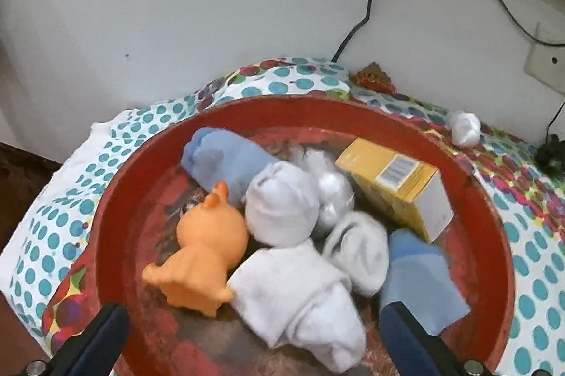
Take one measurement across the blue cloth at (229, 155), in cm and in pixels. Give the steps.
Physical span ≈ 5.4 cm
Edge pixels: (205, 189), (243, 137)
Apparent span = √((243 − 205)² + (189 − 137)²) = 64 px
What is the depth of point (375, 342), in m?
0.173
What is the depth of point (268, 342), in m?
0.157
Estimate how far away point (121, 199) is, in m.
0.224
